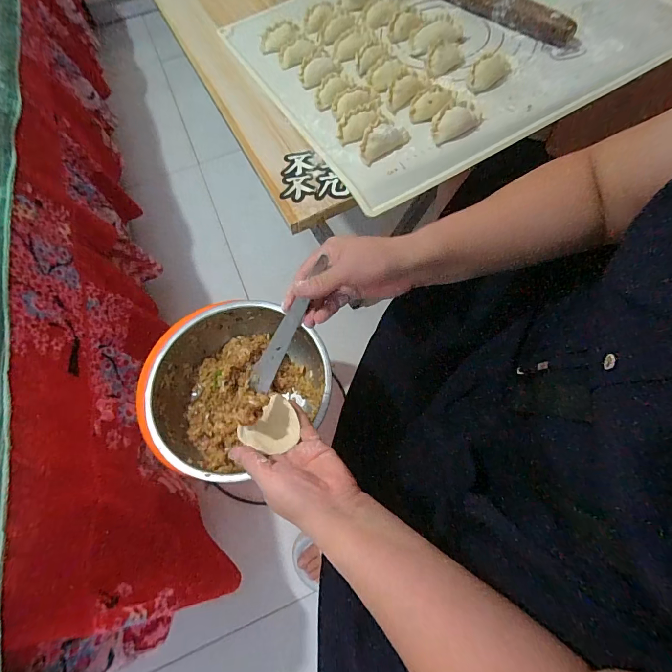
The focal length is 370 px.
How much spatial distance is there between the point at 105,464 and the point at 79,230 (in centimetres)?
45.2

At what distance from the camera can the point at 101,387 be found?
1.874 feet

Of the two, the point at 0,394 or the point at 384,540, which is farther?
the point at 0,394

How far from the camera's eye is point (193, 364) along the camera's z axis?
0.532 meters

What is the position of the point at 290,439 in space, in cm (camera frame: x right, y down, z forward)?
(-4.6, 10.5, 37.7)

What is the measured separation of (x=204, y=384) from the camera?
1.727 feet

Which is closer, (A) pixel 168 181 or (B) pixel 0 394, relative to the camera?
(B) pixel 0 394

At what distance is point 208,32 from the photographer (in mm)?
519

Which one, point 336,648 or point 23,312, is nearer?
point 336,648

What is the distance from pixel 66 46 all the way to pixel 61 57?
0.292 feet

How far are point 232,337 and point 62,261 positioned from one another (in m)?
0.326

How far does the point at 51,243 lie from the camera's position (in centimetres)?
60.2

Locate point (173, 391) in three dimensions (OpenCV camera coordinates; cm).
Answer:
(-21.8, 7.4, 49.8)

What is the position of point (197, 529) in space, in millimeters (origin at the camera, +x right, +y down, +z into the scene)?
(-232, 323, 620)

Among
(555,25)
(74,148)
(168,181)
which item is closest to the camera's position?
(555,25)

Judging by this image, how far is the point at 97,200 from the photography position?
817 millimetres

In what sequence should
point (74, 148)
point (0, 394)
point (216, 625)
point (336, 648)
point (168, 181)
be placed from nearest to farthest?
point (336, 648) → point (0, 394) → point (216, 625) → point (74, 148) → point (168, 181)

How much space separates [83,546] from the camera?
427 millimetres

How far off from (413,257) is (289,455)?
0.738ft

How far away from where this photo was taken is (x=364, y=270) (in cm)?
34.2

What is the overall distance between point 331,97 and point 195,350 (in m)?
0.368

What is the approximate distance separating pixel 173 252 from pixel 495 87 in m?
0.875

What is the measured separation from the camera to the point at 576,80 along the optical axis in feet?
1.396
